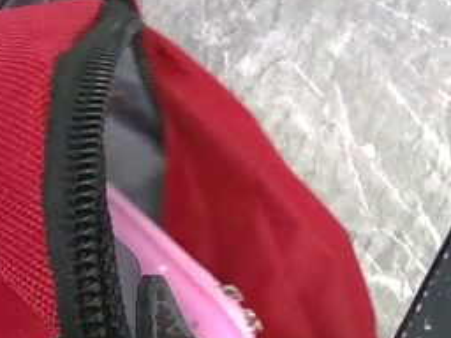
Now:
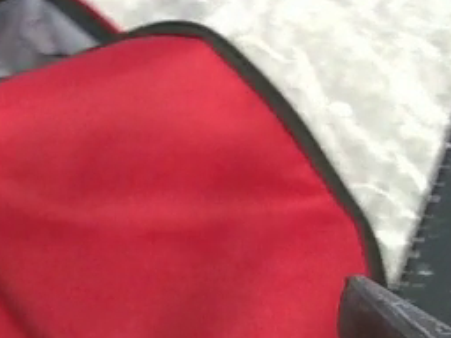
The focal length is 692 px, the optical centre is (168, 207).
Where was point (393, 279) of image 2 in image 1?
[394, 327]
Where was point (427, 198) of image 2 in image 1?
[438, 253]
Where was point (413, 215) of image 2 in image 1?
[424, 269]
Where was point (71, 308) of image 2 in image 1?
hidden
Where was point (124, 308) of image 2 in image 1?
hidden
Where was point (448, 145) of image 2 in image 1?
out of view
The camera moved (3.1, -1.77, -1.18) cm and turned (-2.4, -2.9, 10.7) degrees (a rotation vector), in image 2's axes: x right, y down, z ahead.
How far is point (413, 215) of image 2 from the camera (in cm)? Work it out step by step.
Match in image 1: (424, 269)
Lens distortion: small
Without the rotation = (424, 269) rotated by (2.4, 2.9, -10.7) degrees = (469, 188)
Shift in x = 469 - 413 = 56 px
Pixels from centre = 469 - 168 = 301 px
Depth = (focal length * move right - pixels from centre * move ahead) / shift = (692 * 3.1 - 301 * (-1.18)) / 56 = (2145.2 - (-355.18)) / 56 = 2500.38 / 56 = 44.6 cm
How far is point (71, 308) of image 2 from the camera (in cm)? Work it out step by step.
Match in image 1: hidden, so can't triangulate
Estimated depth ~ 32.0 cm
